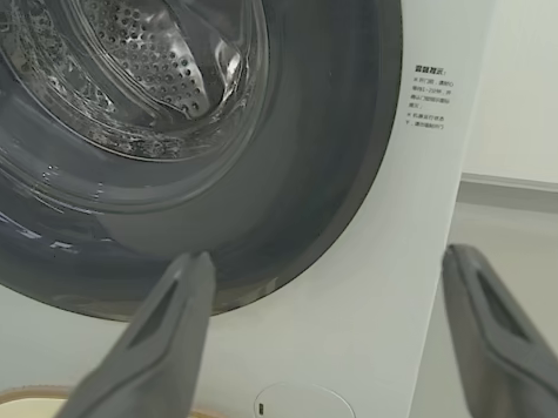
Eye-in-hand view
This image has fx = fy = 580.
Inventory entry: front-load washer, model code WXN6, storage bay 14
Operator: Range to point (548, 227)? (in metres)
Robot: Approx. 1.135m
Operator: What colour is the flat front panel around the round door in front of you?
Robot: White
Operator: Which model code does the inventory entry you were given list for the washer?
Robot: WXN6
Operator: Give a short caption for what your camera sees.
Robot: Gripper facing a front-loading washing machine
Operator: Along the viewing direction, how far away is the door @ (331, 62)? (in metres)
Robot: Approx. 0.387m
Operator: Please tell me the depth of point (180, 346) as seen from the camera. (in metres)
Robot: Approx. 0.096m
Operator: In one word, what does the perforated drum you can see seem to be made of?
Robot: Metal
